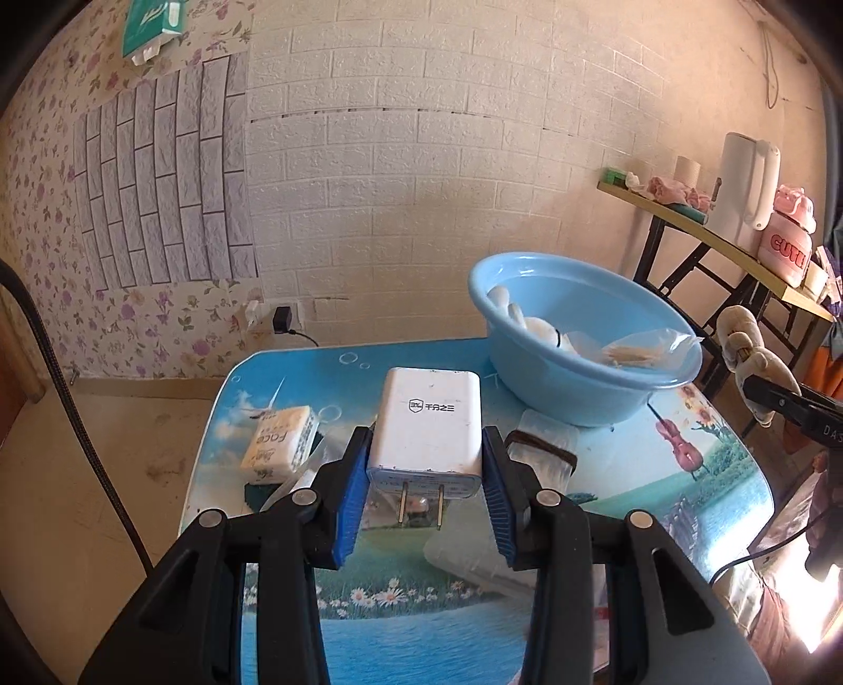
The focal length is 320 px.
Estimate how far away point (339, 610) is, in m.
0.14
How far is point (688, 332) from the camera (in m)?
0.25
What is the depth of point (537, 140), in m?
0.61
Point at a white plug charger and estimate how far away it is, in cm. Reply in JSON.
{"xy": [428, 429], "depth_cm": 10.8}
